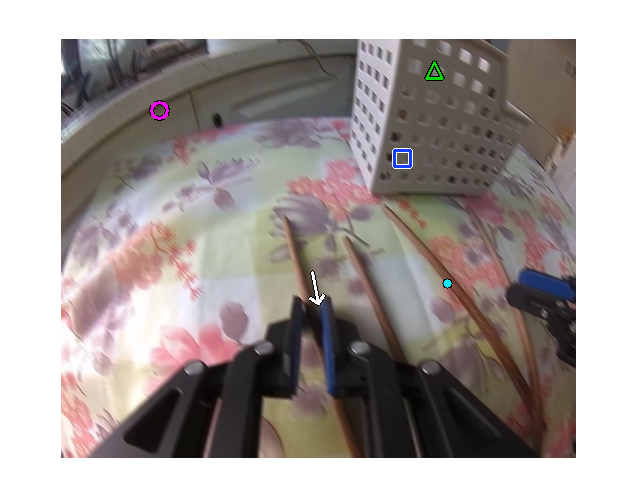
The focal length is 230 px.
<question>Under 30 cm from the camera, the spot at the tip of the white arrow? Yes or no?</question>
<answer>yes</answer>
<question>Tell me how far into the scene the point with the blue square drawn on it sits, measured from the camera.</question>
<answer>15.1 cm</answer>
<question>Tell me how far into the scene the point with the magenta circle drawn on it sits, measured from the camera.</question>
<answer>23.2 cm</answer>
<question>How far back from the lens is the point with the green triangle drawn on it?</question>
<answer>8.9 cm</answer>
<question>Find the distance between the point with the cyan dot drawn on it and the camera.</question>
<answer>14.2 cm</answer>
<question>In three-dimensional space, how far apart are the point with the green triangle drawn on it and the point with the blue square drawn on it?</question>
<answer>7.2 cm</answer>
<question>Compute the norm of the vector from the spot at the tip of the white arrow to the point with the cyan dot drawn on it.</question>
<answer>9.2 cm</answer>
